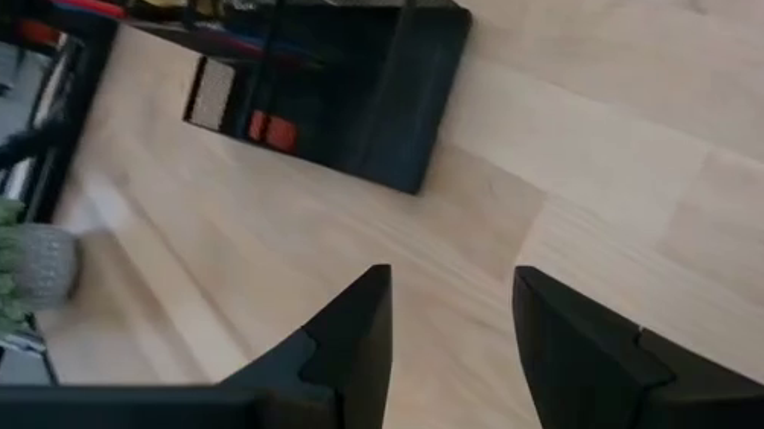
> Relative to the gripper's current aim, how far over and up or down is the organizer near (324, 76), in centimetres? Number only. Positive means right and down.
(-6.3, -1.8)
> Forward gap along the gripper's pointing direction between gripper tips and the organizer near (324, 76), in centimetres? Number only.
24.0
